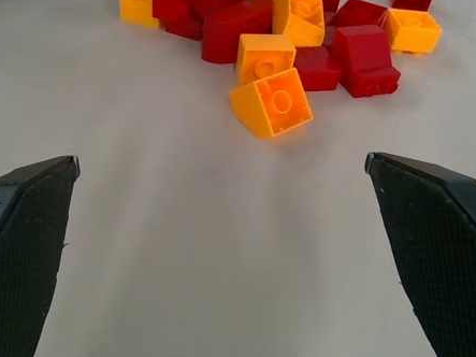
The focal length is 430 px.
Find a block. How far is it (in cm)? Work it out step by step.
Position in the image: (272, 106)
Endpoints: (238, 118), (305, 93)
Apparent size = sqrt((305 - 238)**2 + (118 - 93)**2) = 72 px
True size ~ 3.9 cm
Distance = focal length * true size / apparent size = 430 * 3.9 / 72 = 23.3 cm
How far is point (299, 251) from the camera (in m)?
0.18
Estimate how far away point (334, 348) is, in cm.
15.3
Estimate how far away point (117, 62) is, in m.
0.29
